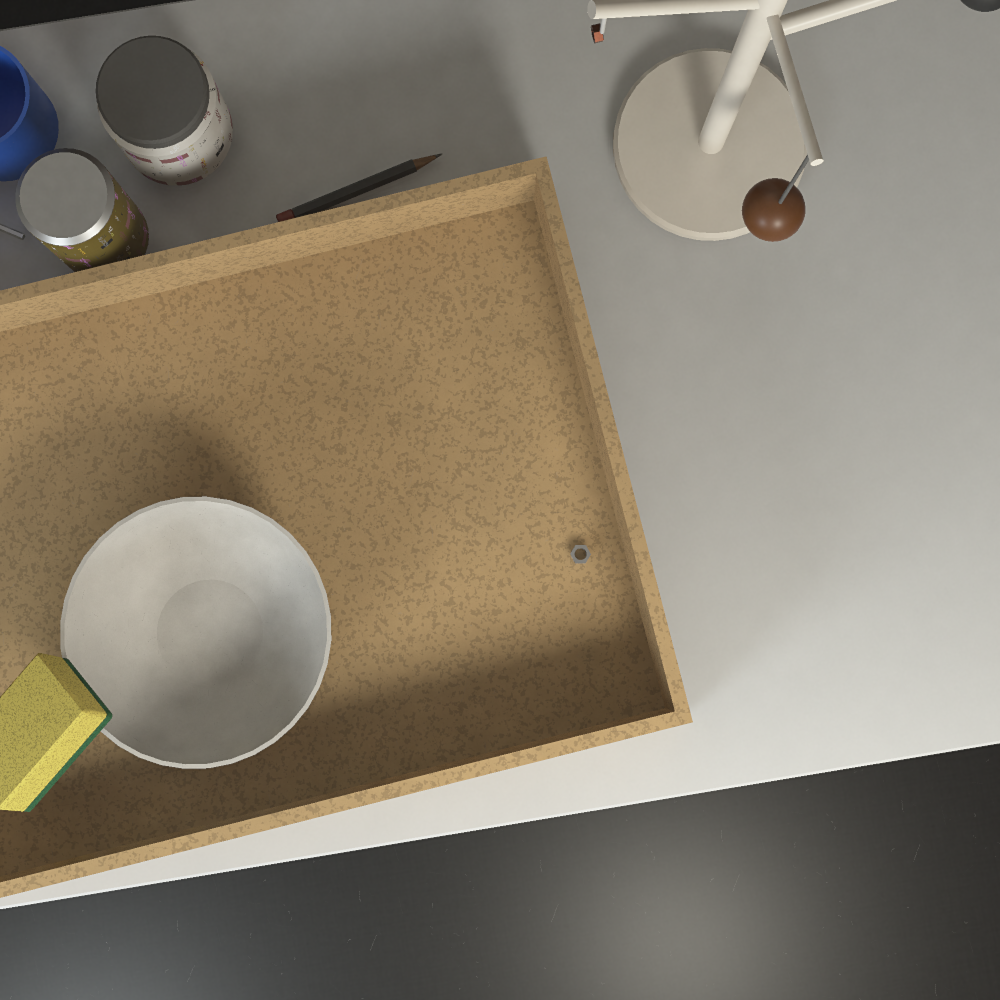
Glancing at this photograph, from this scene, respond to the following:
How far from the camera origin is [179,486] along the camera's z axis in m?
1.26

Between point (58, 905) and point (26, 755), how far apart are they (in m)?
0.75

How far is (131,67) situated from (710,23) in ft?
1.39

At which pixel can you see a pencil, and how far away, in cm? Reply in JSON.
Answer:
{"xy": [356, 188], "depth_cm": 127.0}

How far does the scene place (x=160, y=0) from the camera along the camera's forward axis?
5.109 ft

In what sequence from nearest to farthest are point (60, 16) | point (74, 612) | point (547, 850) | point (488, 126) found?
point (74, 612)
point (488, 126)
point (60, 16)
point (547, 850)

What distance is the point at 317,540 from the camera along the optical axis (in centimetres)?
125.4

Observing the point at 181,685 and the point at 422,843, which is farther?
the point at 422,843

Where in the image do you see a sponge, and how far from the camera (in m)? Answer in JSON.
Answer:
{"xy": [44, 728], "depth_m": 1.141}

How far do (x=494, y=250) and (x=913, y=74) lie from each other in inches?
13.23

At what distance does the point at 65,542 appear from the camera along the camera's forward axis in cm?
125.4

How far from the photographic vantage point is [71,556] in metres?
1.25

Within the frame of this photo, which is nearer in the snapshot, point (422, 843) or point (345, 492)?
point (345, 492)

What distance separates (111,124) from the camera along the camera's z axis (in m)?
1.18

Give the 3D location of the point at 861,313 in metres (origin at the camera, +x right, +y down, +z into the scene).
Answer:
(0.263, -0.136, 1.271)

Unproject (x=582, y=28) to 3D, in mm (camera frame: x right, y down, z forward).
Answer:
(61, -348, 1290)

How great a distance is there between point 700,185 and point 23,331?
50.3 cm

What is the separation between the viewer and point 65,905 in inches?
71.93

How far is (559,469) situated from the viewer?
4.129ft
